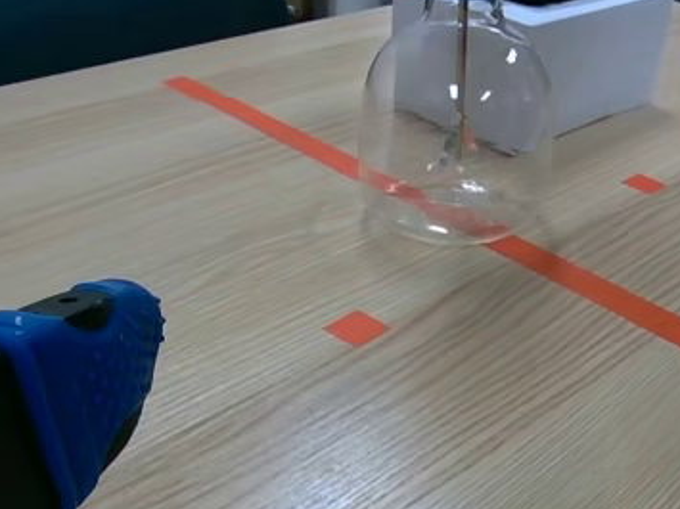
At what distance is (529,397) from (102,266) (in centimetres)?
20.3

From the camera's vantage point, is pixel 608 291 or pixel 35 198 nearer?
pixel 608 291

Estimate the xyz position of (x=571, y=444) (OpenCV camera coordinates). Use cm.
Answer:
(8.0, 6.6, 25.1)

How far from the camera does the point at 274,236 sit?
1.240 ft

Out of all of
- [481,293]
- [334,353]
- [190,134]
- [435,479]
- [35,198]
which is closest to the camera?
[435,479]

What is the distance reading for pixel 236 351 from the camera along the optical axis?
300 mm

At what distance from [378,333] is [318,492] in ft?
0.287

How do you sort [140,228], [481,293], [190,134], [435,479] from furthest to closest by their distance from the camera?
[190,134]
[140,228]
[481,293]
[435,479]

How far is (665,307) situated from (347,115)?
0.880 ft

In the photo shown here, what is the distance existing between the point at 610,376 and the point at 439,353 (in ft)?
0.219

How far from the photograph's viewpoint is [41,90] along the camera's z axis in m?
0.564

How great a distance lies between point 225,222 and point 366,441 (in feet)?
0.559

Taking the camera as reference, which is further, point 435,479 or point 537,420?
point 537,420

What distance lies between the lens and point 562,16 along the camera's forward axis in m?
0.445

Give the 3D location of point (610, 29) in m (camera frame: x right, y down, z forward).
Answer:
(0.171, -0.142, 0.479)

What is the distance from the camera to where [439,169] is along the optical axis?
342mm

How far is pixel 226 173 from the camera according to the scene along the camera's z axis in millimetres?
443

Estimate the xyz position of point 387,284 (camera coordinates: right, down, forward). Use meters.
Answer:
(0.022, 0.014, 0.340)

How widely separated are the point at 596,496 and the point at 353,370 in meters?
0.102

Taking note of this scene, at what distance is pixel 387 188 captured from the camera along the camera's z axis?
0.356 metres

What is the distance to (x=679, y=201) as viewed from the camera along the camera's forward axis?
410 millimetres

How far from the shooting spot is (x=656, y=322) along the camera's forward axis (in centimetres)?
31.3

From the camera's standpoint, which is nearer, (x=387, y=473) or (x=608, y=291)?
(x=387, y=473)
